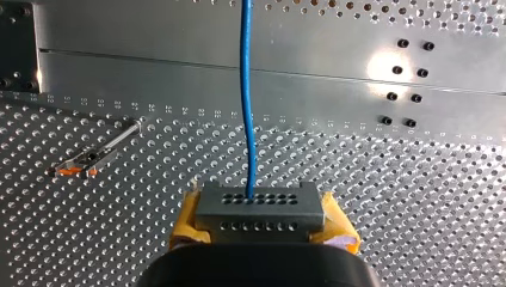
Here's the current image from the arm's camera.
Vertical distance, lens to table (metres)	0.433
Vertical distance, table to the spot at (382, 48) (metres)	0.000
